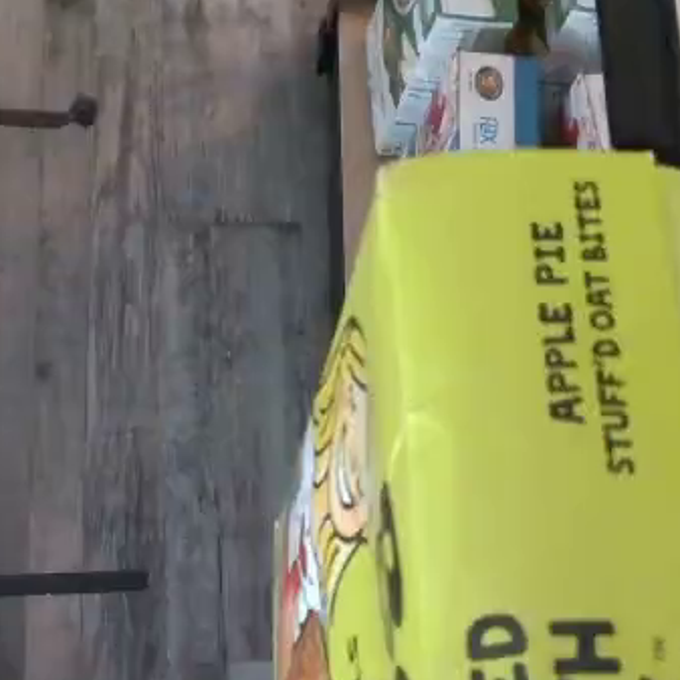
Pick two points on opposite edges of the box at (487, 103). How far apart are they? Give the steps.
True size ≈ 8.9 cm
Opposite edges: (430, 103), (539, 103)
Size in pixels = 539 − 430 = 109 px
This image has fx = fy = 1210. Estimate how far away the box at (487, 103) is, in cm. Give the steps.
Depth = focal length × true size / size in pixels = 1210 × 8.9 / 109 = 98.8 cm
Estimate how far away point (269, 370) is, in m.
1.142
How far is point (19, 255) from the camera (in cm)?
115.3
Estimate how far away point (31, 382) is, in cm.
111.5
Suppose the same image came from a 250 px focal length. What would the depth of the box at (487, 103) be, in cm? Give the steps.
Depth = focal length × true size / size in pixels = 250 × 8.9 / 109 = 20.4 cm
